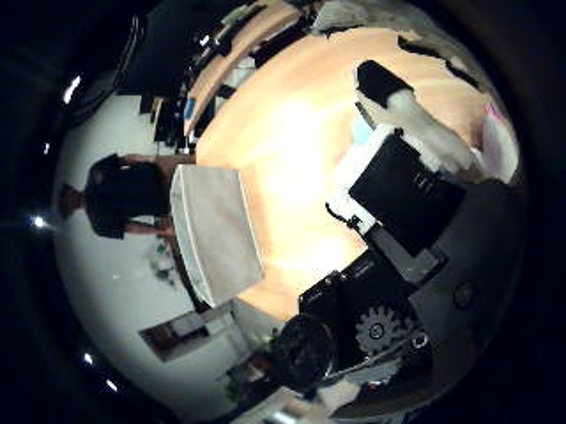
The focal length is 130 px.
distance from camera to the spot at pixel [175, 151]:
189.2 centimetres
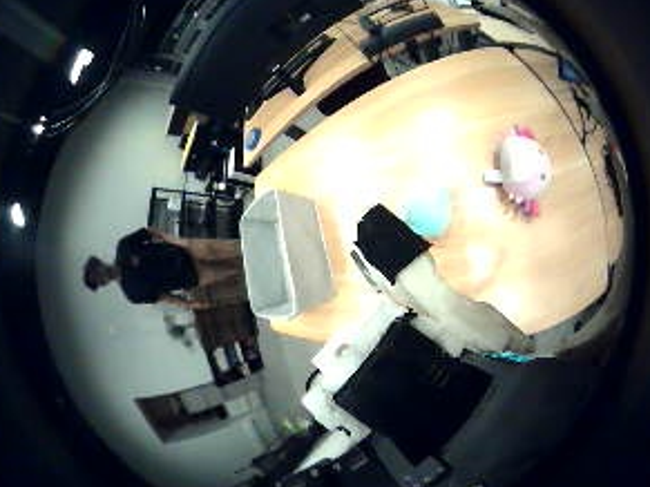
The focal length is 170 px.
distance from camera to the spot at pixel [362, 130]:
43.3 centimetres
